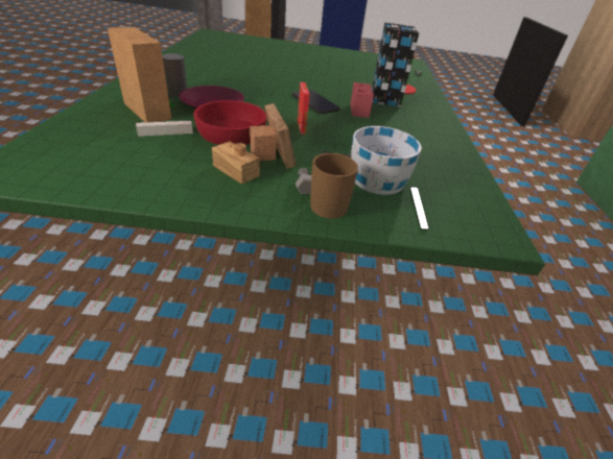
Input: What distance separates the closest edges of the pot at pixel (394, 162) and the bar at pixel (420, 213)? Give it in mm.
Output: 13 mm
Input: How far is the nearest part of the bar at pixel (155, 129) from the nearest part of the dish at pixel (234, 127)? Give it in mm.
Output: 8 mm
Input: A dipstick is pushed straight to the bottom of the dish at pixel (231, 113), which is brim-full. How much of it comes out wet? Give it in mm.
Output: 38 mm
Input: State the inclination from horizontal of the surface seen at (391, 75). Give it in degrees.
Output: 90 degrees
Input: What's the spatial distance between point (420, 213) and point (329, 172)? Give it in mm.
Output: 168 mm
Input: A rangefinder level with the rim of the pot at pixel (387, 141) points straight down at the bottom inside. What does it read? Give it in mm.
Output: 77 mm
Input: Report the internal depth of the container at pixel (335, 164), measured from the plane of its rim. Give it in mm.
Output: 77 mm
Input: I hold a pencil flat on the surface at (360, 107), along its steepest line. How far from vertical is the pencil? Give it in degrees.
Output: 0 degrees
